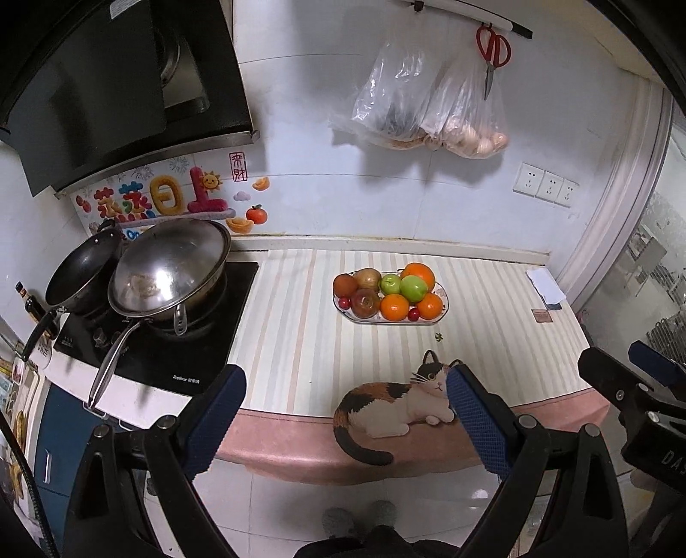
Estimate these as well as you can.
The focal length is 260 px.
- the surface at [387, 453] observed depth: 15in
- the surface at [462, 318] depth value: 23in
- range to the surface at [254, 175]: 23in
